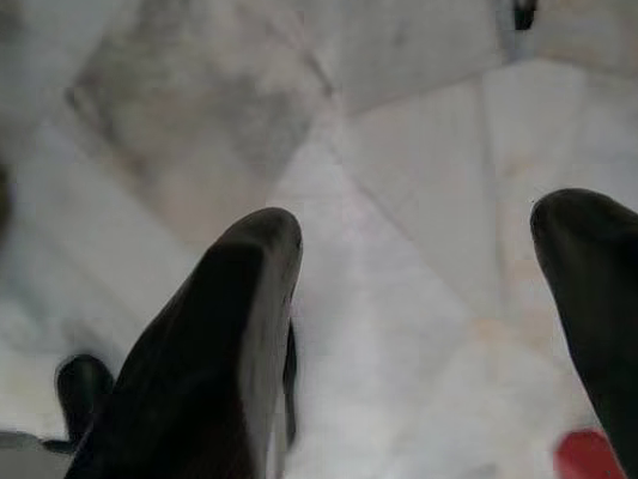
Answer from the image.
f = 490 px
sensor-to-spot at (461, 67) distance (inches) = 22
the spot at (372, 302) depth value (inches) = 23
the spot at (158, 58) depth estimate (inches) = 24
